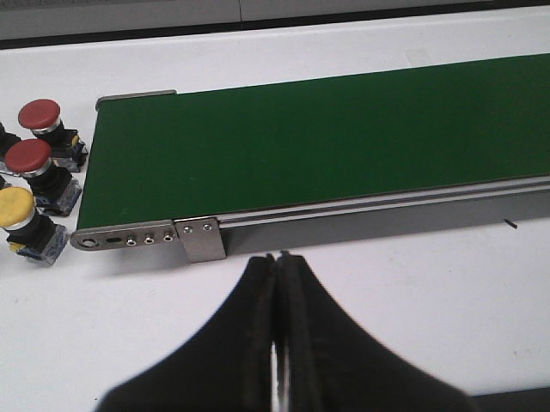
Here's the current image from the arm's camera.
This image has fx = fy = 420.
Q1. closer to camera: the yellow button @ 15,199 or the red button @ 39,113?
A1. yellow button

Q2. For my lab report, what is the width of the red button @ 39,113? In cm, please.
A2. 3.7

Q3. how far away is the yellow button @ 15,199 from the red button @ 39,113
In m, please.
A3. 0.101

